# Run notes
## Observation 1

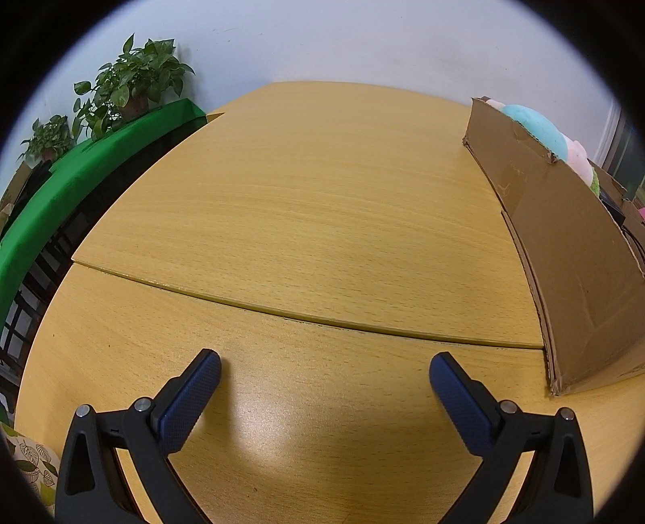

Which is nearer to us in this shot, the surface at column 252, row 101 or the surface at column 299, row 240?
The surface at column 299, row 240
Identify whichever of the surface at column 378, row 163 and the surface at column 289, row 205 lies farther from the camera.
The surface at column 378, row 163
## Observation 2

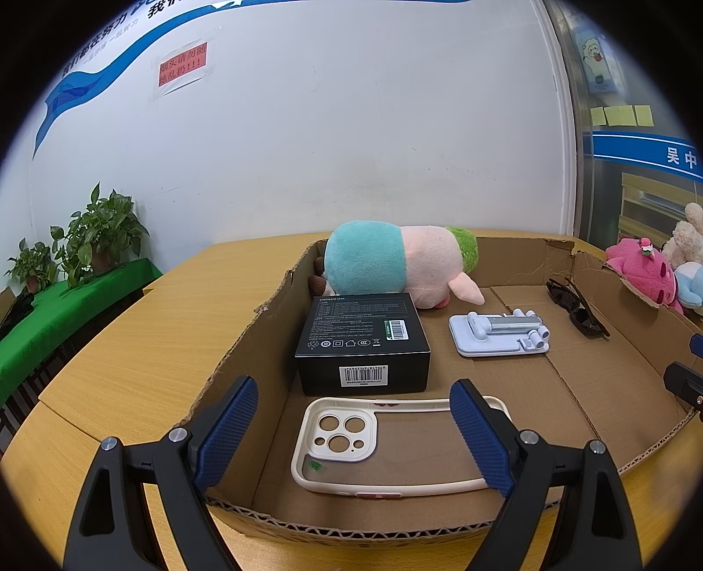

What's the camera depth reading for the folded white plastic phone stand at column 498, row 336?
Approximately 24.1 centimetres
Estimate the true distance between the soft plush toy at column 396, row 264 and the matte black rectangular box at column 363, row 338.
Approximately 11.0 centimetres
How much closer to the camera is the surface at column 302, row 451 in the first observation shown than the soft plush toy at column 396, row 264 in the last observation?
19.8 centimetres
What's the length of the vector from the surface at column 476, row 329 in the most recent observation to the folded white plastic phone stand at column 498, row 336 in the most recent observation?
Approximately 2.7 centimetres
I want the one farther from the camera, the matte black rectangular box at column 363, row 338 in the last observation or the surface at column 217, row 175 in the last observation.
The surface at column 217, row 175 in the last observation
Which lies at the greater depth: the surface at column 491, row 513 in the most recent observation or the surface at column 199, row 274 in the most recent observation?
The surface at column 199, row 274 in the most recent observation
